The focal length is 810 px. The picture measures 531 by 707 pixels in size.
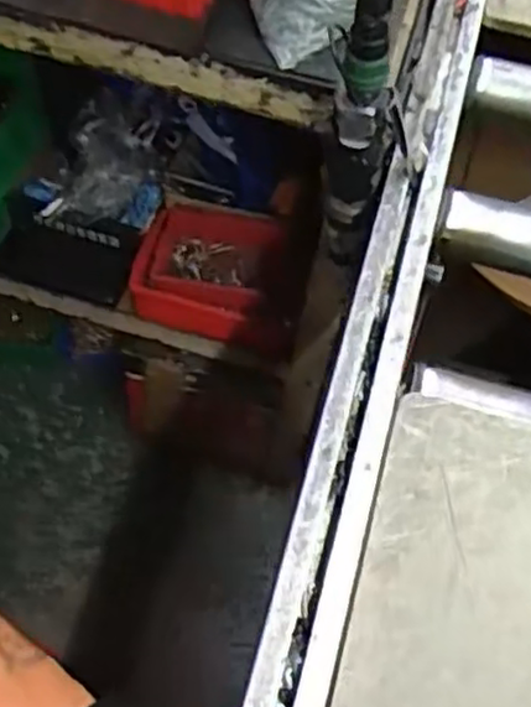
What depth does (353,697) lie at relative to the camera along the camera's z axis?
41.6cm

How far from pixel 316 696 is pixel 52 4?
0.51m

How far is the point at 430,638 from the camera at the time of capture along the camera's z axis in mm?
432

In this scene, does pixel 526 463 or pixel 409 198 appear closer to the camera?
pixel 526 463

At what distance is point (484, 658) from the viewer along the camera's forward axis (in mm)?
428

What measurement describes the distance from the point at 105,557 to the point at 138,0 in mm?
825

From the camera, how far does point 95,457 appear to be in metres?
1.25

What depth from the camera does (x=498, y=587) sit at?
44.6cm

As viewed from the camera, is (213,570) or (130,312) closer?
(130,312)

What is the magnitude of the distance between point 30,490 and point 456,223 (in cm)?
85.3

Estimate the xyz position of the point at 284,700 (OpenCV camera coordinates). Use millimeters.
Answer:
(9, 177, 418)

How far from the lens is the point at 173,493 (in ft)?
4.01

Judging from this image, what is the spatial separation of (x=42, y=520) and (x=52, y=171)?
535mm

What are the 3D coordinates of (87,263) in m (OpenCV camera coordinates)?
(-0.217, -0.110, 0.970)

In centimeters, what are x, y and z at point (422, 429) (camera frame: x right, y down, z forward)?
(9.4, 4.5, 48.9)

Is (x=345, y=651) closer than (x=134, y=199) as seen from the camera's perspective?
Yes

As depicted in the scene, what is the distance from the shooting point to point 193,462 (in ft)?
4.04

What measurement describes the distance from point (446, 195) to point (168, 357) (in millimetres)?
487

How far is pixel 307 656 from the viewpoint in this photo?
422mm

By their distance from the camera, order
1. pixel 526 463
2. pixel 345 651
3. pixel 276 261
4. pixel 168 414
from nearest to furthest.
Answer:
1. pixel 345 651
2. pixel 526 463
3. pixel 276 261
4. pixel 168 414

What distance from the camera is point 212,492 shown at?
1.22 meters

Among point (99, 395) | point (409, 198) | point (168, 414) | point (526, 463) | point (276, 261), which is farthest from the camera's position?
point (99, 395)

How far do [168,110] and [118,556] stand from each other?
644 mm
